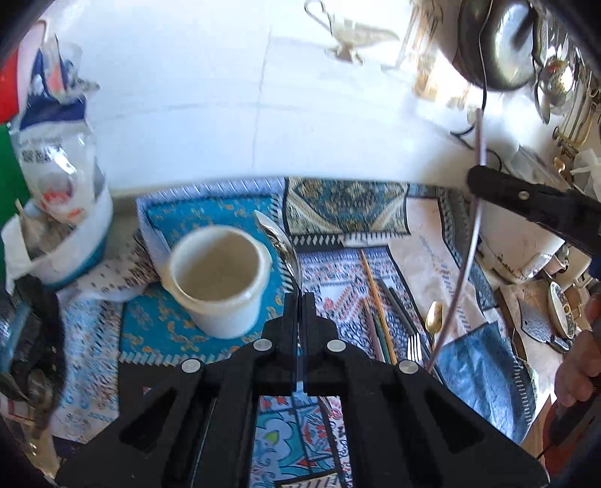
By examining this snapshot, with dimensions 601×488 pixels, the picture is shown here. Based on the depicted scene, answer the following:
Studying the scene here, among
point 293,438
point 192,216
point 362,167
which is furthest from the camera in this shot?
point 362,167

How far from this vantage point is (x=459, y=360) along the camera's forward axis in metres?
0.252

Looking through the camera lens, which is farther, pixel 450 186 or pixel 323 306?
pixel 450 186

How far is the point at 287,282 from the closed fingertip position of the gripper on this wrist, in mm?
169

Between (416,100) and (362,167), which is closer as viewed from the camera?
(416,100)

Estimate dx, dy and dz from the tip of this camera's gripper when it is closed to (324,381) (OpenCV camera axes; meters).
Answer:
(0.008, 0.012, -0.063)

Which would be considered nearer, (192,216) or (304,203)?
(192,216)

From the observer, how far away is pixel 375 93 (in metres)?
0.265

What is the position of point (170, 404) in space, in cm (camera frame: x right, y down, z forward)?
(-4.1, 5.1, 5.0)

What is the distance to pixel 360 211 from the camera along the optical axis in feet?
1.344

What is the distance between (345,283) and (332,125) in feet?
0.742

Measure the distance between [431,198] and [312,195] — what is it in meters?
0.269

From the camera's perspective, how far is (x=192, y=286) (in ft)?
0.672

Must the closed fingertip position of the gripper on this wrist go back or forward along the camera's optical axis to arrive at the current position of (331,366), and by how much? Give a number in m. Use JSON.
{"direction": "back", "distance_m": 0.057}

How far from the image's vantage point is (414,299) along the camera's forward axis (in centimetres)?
31.4

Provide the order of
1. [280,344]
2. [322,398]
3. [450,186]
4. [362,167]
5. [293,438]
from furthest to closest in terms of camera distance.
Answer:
1. [450,186]
2. [362,167]
3. [322,398]
4. [293,438]
5. [280,344]

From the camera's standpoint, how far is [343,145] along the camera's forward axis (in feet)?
1.080

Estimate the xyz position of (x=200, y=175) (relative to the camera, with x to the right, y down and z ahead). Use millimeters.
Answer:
(-152, -100, 316)

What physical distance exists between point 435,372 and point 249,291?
0.880ft

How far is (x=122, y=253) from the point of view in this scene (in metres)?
0.250

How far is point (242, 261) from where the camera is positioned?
220 mm

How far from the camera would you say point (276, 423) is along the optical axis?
0.181m

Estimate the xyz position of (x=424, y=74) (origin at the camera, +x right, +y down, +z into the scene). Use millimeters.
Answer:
(186, -251, 240)

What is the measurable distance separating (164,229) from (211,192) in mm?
94

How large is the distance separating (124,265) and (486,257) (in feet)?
2.232

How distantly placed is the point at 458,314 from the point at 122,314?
497mm

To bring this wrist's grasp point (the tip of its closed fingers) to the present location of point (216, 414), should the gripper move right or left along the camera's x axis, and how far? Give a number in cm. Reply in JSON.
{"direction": "left", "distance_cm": 2.3}
